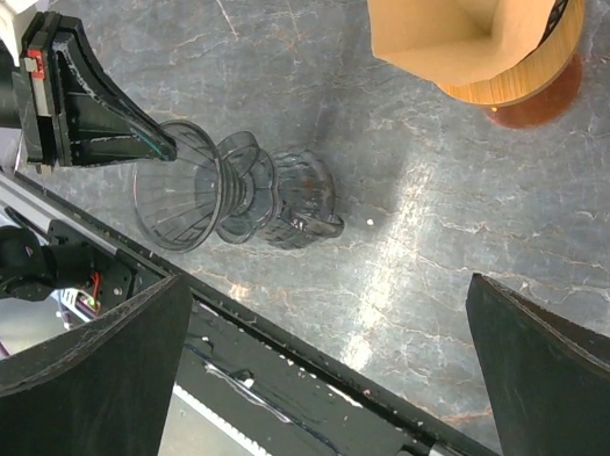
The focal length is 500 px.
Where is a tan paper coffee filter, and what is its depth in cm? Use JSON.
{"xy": [460, 1], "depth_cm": 30.7}
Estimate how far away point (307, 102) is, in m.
0.544
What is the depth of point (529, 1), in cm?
24.5
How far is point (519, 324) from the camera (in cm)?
10.9
